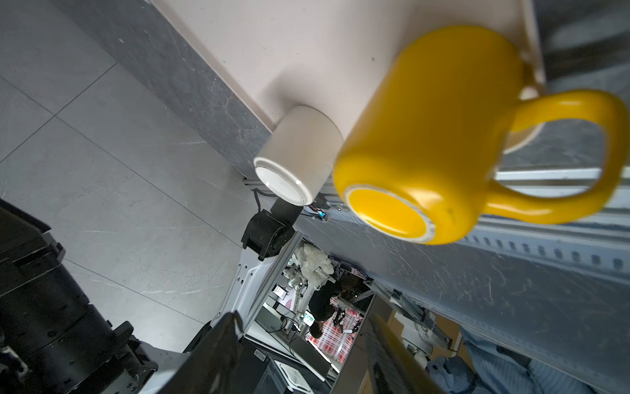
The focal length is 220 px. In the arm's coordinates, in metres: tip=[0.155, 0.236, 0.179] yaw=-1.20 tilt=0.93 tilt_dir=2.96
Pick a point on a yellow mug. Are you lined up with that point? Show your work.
Yellow mug: at (418, 158)
Spot straight below the gripper: (373, 194)
Error right in the image ~ 0.006 m
Error up in the image ~ 0.022 m
Image right, in the arm's axes = (cos(yaw), sin(yaw)) = (cos(-1.20), sin(-1.20)) = (0.362, -0.932)
Image up, in the arm's axes = (-sin(yaw), cos(yaw)) = (0.932, 0.362)
Move = error right * image right + error up * image up = 0.006 * (0.362, -0.932) + 0.022 * (0.932, 0.362) = (0.023, 0.002) m
New position = tip + move = (0.155, 0.236) + (0.023, 0.002) = (0.178, 0.238) m
Distance to move = sqrt(0.023**2 + 0.002**2) = 0.023 m
Lined up (within 0.02 m)? 0.023 >= 0.02, so no
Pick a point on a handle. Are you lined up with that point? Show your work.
Handle: at (548, 105)
Spot straight below the gripper: (373, 194)
Error right in the image ~ 0.047 m
Error up in the image ~ 0.019 m
Image right, in the arm's axes = (cos(yaw), sin(yaw)) = (cos(-1.20), sin(-1.20)) = (0.362, -0.932)
Image up, in the arm's axes = (-sin(yaw), cos(yaw)) = (0.932, 0.362)
Move = error right * image right + error up * image up = 0.047 * (0.362, -0.932) + 0.019 * (0.932, 0.362) = (0.035, -0.037) m
New position = tip + move = (0.155, 0.236) + (0.035, -0.037) = (0.190, 0.199) m
Distance to move = sqrt(0.035**2 + (-0.037)**2) = 0.051 m
Lined up (within 0.02 m)? 0.051 >= 0.02, so no
